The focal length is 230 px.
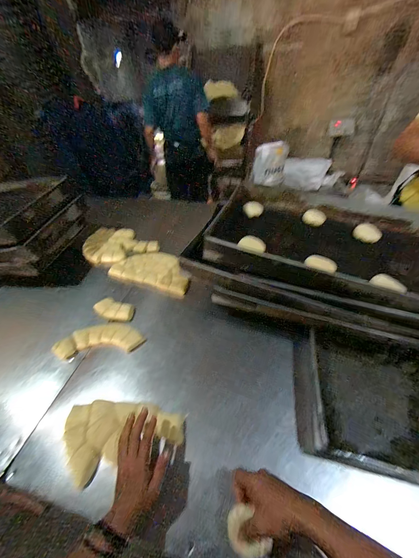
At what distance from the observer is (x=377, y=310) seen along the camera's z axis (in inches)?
20.67

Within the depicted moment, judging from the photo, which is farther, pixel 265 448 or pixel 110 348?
pixel 110 348

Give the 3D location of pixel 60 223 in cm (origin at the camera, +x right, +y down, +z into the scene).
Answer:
(-56.1, -20.9, 85.7)

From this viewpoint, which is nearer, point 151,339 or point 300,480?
point 300,480

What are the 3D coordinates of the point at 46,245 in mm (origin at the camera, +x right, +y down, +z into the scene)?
(-599, -125, 835)

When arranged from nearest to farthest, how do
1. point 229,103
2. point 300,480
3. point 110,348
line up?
point 300,480 → point 110,348 → point 229,103

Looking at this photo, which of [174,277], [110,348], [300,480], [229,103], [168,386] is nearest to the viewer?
[300,480]

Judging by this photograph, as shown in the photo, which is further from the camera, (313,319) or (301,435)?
(313,319)

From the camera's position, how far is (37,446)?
1.613 feet

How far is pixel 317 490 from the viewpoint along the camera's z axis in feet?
1.416

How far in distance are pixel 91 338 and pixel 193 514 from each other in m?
0.477

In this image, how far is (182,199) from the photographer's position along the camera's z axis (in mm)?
2093

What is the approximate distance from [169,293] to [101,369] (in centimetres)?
29.3

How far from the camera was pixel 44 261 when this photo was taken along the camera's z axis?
86.2 cm

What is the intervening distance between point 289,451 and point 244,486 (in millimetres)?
135

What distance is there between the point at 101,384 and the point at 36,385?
0.575 feet

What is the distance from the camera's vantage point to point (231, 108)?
198.4 centimetres

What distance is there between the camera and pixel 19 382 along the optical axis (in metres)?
0.596

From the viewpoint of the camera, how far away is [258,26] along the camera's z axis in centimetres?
198.1

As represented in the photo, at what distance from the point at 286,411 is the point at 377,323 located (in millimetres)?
296

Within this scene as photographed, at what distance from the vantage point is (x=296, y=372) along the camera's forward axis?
54.9 centimetres

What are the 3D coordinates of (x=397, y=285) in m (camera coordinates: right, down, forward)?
(0.418, 0.015, 0.504)

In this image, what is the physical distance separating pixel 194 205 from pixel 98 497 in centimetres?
202.8
